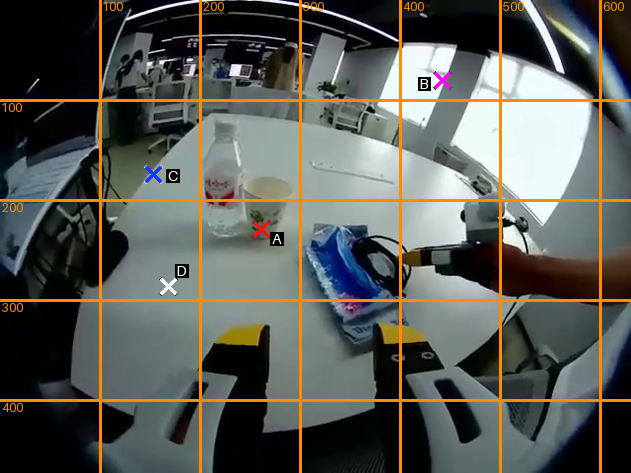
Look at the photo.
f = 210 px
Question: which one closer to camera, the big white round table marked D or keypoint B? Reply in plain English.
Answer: I'd say the big white round table marked D.

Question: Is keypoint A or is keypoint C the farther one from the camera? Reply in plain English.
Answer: Looks like keypoint C.

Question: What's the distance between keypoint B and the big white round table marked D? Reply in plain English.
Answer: My estimate is 410.2 centimeters.

